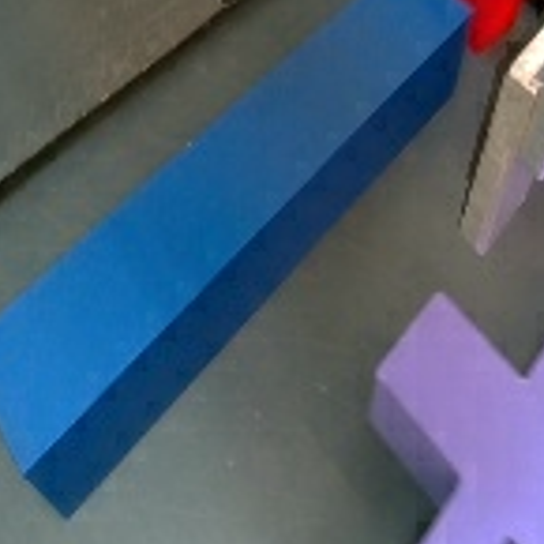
Query: What's the camera's distance to the spot at pixel (x=448, y=354)? Answer in a sentence.
Result: Measured from the camera, the spot at pixel (x=448, y=354) is 7.0 inches away.
Query: How much distance separates the camera from the spot at pixel (x=219, y=283)? Answer in a sentence.
Result: The distance between the camera and the spot at pixel (x=219, y=283) comes out to 7.4 inches.
Query: Work out how far the spot at pixel (x=433, y=20) is from the camera's viewpoint. Answer in a sentence.
Result: In this image, the depth of the spot at pixel (x=433, y=20) is roughly 8.8 inches.
Query: Quick one: depth of the spot at pixel (x=163, y=294)? Answer in a sentence.
Result: The camera depth at the spot at pixel (x=163, y=294) is 7.1 inches.
Query: camera to the spot at pixel (x=200, y=350) distance pls
Answer in a sentence.
Result: The distance between the lens and the spot at pixel (x=200, y=350) is 7.9 inches.
Query: In this picture, how far from the camera is the spot at pixel (x=256, y=298)? Answer in a sentence.
Result: The distance between the lens and the spot at pixel (x=256, y=298) is 8.4 inches.
